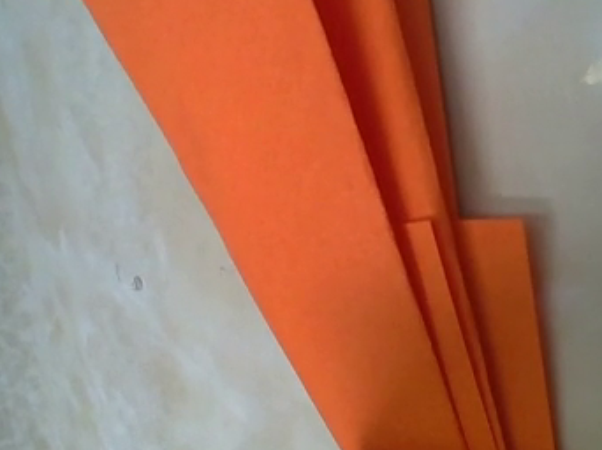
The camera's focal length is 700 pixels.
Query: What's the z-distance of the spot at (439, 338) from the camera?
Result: 0.071 m
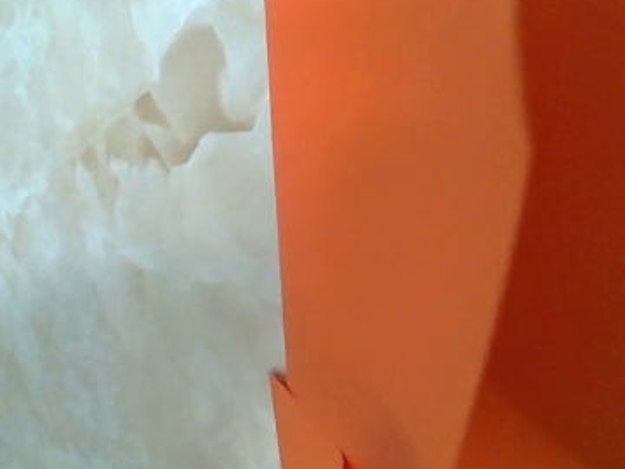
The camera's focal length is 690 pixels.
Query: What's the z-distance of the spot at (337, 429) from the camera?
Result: 0.133 m
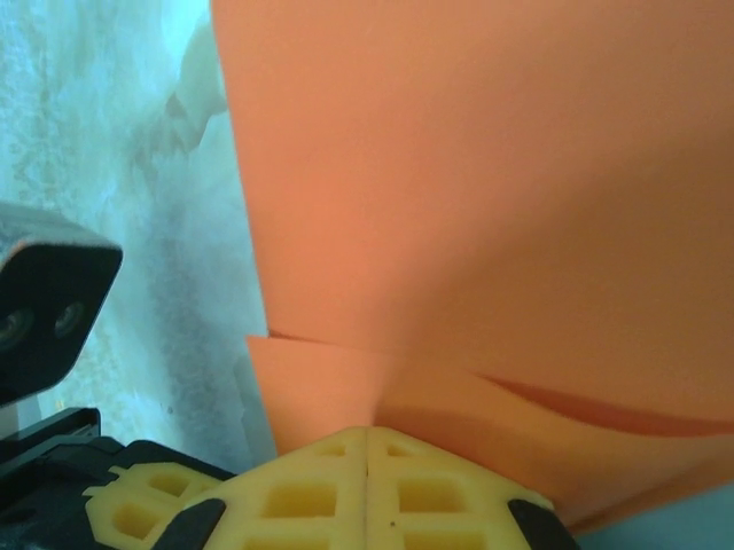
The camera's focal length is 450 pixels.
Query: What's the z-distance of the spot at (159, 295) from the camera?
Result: 0.172 m
